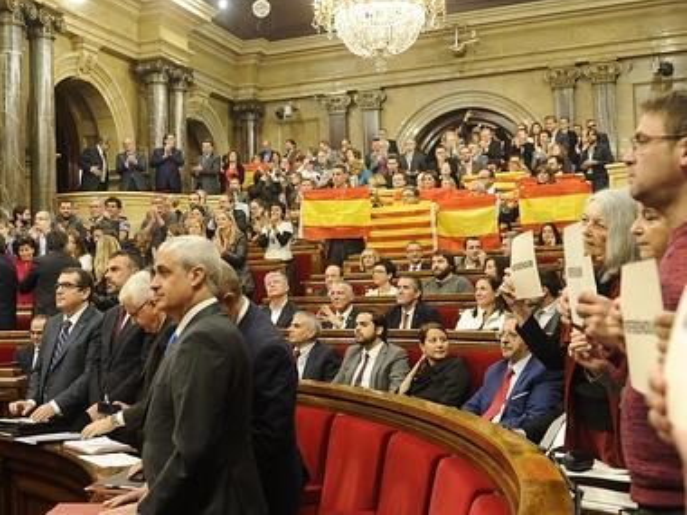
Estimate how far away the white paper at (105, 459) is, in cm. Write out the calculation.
Endpoints: (84, 461), (140, 458)
Physical span ~ 19.8 cm
Span in pixels = sqrt((140 - 84)**2 + (461 - 458)**2) = 56 px
Focal length ~ 920 px
Depth = focal length * physical span / span in pixels = 920 * 19.8 / 56 = 325.3 cm
